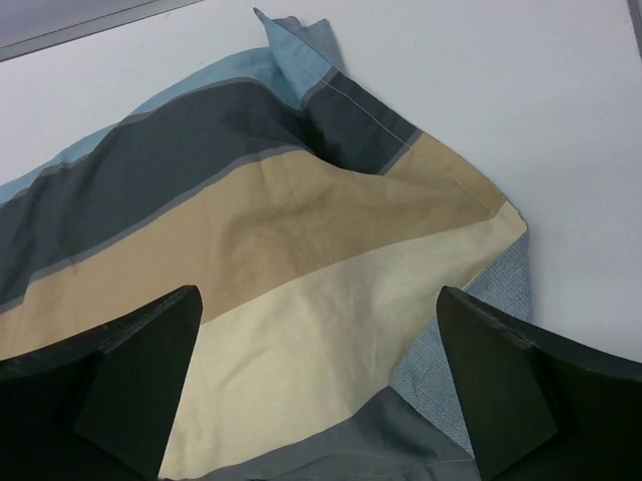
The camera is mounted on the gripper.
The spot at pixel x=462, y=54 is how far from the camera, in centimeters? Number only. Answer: 39.9
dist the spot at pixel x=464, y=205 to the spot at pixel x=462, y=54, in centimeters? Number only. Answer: 16.5
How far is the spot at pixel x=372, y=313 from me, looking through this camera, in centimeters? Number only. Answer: 33.2
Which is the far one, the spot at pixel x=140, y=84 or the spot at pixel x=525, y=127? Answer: spot at pixel x=140, y=84
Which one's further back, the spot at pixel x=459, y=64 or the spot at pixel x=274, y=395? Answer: spot at pixel x=459, y=64
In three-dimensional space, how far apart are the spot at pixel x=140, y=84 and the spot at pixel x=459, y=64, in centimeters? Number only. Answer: 38.5
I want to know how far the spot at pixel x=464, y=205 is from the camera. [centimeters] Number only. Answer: 35.5
